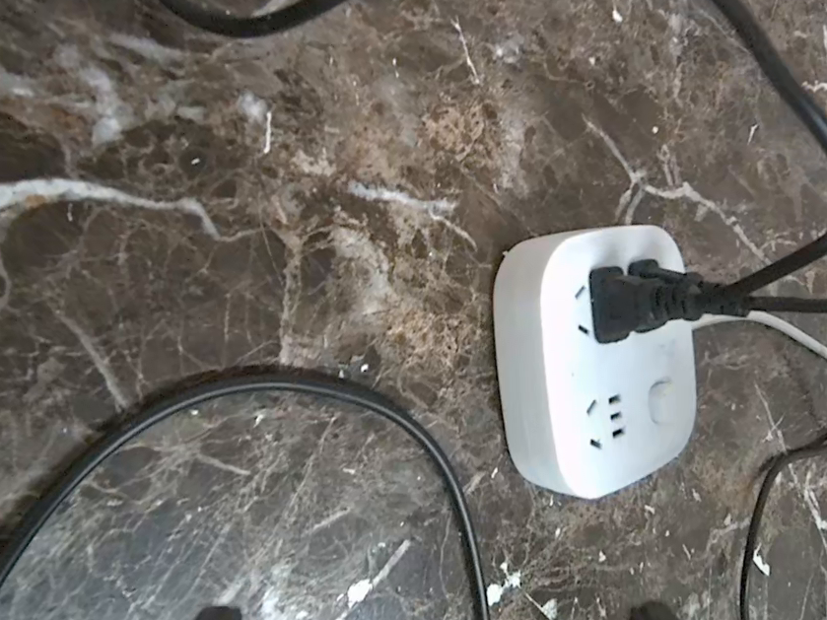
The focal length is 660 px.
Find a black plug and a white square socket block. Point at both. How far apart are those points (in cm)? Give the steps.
Black plug: pixel (639, 298), depth ≈ 25.4 cm
White square socket block: pixel (599, 404), depth ≈ 26.0 cm
Gap in the image plane ≈ 4.2 cm
Depth gap = 26.0 − 25.4 = 0.6 cm
Distance = √(gap in the image plane² + depth gap²) = √(4.2² + 0.6²) = 4.2 cm
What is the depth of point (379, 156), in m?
0.235
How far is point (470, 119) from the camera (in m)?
0.263
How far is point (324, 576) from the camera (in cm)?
21.6
